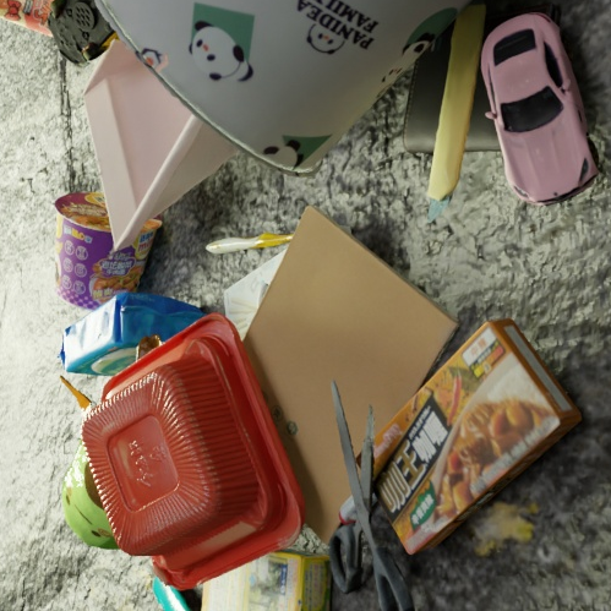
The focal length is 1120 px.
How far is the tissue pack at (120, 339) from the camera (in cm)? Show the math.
Endpoints: (65, 371), (175, 299)
Physical span ~ 12.4 cm
Span in pixels = sqrt((175 - 65)**2 + (371 - 299)**2) = 131 px
Distance from the camera = focal length * physical span / span in pixels = 1120 * 12.4 / 131 = 106.0 cm
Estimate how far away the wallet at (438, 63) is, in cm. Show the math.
Endpoints: (404, 147), (558, 7)
Physical span ~ 14.1 cm
Span in pixels = sqrt((558 - 404)**2 + (147 - 7)**2) = 208 px
Distance from the camera = focal length * physical span / span in pixels = 1120 * 14.1 / 208 = 75.9 cm
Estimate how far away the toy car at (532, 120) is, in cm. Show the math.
Endpoints: (510, 18), (563, 200)
Physical span ~ 11.5 cm
Span in pixels = sqrt((563 - 510)**2 + (200 - 18)**2) = 190 px
Distance from the camera = focal length * physical span / span in pixels = 1120 * 11.5 / 190 = 67.8 cm
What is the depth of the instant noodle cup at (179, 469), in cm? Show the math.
Endpoints: (144, 355), (231, 570)
Physical span ~ 17.8 cm
Span in pixels = sqrt((231 - 144)**2 + (570 - 355)**2) = 232 px
Distance from the camera = focal length * physical span / span in pixels = 1120 * 17.8 / 232 = 85.9 cm
